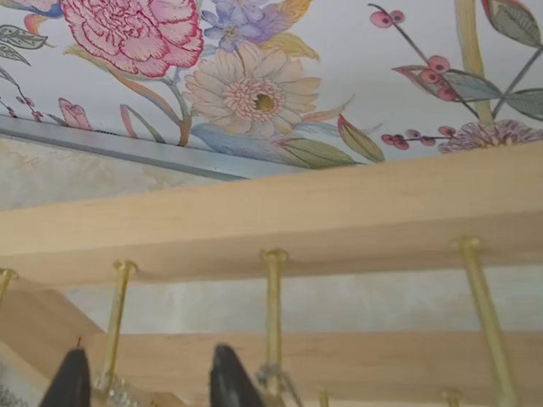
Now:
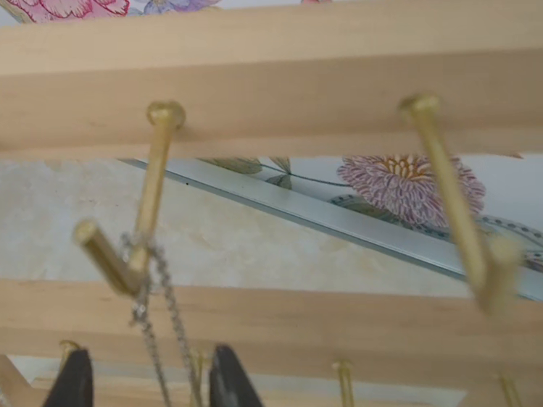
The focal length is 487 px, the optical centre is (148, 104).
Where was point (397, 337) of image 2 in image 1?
[509, 359]
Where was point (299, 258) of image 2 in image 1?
hidden
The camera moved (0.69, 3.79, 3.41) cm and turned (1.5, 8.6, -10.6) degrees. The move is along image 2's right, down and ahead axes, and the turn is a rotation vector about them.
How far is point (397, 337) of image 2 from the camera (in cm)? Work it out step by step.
Same point in image 1: (509, 359)
Lens distortion: small, but non-square pixels can throw off triangulation
Estimated depth: about 12.7 cm
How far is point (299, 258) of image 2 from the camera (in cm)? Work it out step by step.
Same point in image 1: hidden, so can't triangulate
Estimated depth: about 33.7 cm
